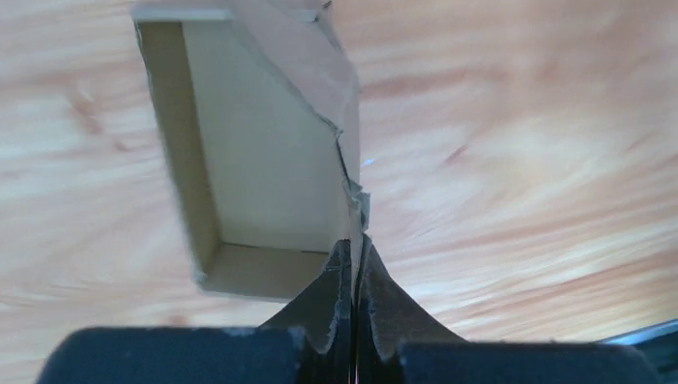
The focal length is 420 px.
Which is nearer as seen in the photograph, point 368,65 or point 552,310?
point 368,65

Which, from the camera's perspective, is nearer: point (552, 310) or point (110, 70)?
point (110, 70)

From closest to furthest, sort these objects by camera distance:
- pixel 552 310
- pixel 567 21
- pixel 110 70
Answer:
1. pixel 110 70
2. pixel 567 21
3. pixel 552 310

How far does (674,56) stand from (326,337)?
440 millimetres

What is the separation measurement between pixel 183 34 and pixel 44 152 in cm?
13.2

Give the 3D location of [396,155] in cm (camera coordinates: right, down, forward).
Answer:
(4.7, -3.0, 33.9)

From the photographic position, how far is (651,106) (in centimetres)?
35.9

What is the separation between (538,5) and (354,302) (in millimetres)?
343

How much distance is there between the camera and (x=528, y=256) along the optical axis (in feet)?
1.19

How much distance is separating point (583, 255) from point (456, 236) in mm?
127

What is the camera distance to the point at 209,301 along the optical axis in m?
0.34

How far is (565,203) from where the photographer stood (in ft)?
1.19

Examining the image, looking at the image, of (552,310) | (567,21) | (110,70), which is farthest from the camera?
(552,310)

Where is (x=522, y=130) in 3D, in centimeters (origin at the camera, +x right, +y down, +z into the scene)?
(15.6, -5.3, 34.8)

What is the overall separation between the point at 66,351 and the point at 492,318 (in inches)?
15.13

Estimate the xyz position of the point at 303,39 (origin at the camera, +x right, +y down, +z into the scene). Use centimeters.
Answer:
(-2.6, -11.4, 31.6)

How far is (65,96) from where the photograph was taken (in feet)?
1.01

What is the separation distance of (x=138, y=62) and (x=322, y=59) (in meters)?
0.13

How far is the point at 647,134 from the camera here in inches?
14.24

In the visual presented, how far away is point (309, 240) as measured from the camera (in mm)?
334

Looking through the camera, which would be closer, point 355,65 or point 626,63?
point 355,65

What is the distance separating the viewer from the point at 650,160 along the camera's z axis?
365mm

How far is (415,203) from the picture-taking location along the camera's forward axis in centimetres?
34.6
